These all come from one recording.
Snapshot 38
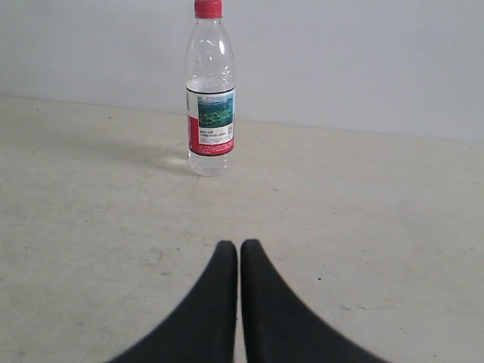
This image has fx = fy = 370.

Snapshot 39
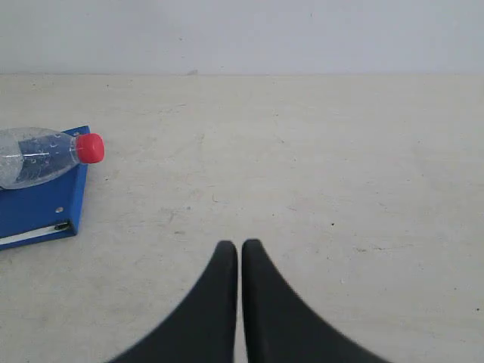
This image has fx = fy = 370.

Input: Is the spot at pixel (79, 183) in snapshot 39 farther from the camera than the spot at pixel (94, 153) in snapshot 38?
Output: No.
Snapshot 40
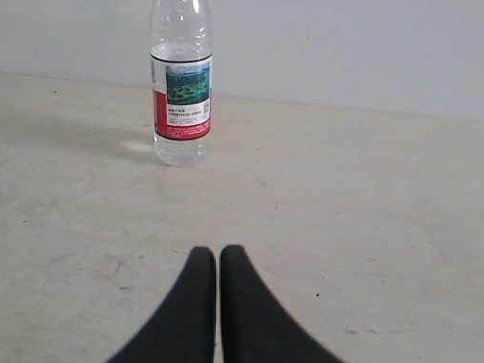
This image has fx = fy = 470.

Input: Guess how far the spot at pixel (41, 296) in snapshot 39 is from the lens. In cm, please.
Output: 32.1 centimetres.
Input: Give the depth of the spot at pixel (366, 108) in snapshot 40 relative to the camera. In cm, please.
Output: 67.0 centimetres.
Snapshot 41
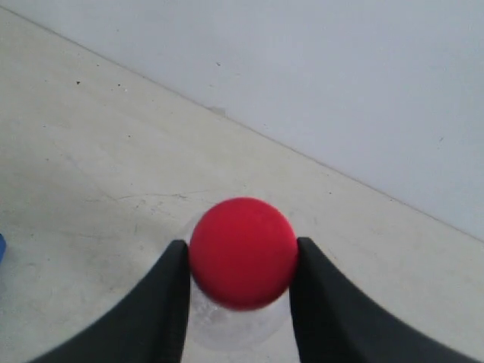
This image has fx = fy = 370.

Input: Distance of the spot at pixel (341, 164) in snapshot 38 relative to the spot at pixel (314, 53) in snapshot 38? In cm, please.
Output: 19.2 centimetres.
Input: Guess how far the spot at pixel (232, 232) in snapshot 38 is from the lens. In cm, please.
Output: 42.5 centimetres.
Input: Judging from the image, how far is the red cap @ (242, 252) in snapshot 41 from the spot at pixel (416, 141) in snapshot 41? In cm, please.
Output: 30.9 centimetres.
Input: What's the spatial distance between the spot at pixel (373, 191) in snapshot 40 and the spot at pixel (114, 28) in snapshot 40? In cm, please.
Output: 42.9 centimetres.
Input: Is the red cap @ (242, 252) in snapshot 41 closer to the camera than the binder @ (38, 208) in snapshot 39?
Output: Yes.
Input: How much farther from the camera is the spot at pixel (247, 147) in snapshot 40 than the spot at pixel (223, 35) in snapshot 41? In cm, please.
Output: 21.7 centimetres.
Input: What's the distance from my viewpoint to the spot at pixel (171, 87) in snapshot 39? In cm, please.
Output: 65.5 centimetres.
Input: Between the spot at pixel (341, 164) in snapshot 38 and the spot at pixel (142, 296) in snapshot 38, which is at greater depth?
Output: The spot at pixel (341, 164) in snapshot 38.
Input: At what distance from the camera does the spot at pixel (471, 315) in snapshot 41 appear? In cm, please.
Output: 36.8 centimetres.
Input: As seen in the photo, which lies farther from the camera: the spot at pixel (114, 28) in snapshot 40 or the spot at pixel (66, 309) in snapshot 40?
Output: The spot at pixel (114, 28) in snapshot 40.
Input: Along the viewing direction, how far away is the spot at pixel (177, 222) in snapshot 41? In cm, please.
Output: 34.9 centimetres.
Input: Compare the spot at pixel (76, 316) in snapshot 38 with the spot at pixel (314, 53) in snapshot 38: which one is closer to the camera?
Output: The spot at pixel (76, 316) in snapshot 38.
